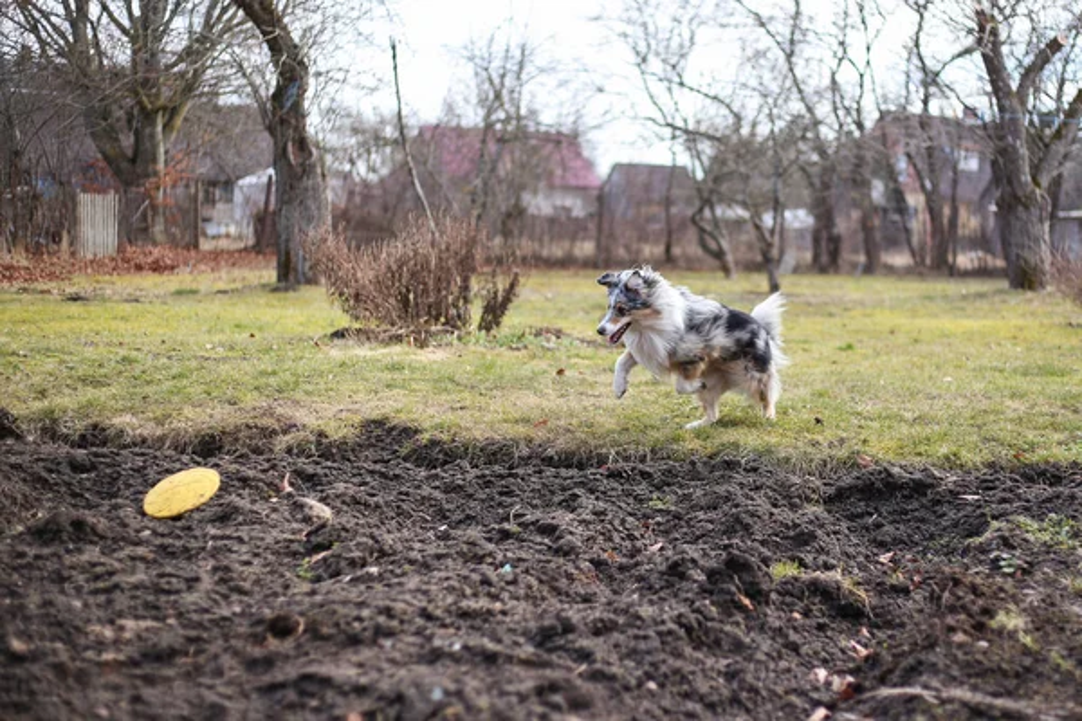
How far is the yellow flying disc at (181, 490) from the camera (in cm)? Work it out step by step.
Endpoints: (142, 510), (220, 474)
Real span ~ 43.2 cm
Apparent span = sqrt((220 - 142)**2 + (510 - 474)**2) = 86 px
Focal length ~ 960 px
Depth = focal length * real span / apparent span = 960 * 43.2 / 86 = 482.2 cm
